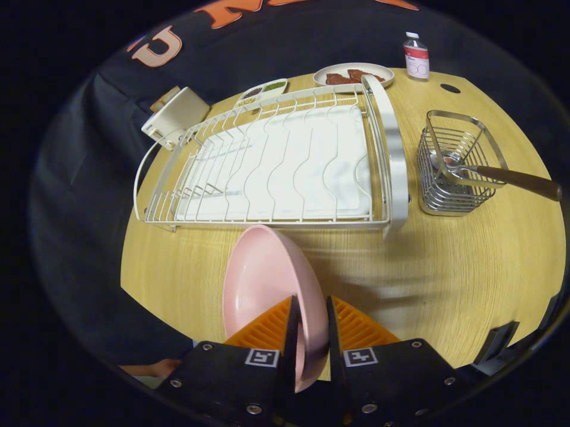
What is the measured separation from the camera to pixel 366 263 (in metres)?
0.21

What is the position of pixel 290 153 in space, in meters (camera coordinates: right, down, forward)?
(0.006, -0.115, 0.310)

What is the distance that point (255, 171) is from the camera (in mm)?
327

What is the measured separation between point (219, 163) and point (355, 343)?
402mm

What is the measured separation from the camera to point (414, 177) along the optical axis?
214mm

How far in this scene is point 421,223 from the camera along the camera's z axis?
0.19m

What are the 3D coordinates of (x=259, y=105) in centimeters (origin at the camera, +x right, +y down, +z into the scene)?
(-5.3, -22.5, 30.3)

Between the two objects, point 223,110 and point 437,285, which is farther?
point 223,110

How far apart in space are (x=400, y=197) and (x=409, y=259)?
0.404ft

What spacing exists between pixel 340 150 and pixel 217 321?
37.9 cm

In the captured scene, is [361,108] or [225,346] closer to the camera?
[225,346]

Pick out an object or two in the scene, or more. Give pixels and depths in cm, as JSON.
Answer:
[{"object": "dish rack", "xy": [275, 160], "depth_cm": 31.7}]

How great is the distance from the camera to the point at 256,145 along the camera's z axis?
35.2 centimetres

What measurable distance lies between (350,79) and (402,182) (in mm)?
415

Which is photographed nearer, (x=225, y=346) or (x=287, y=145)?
(x=225, y=346)

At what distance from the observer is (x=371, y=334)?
0.08 m

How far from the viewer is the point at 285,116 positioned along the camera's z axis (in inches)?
13.81

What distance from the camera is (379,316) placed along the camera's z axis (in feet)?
0.57
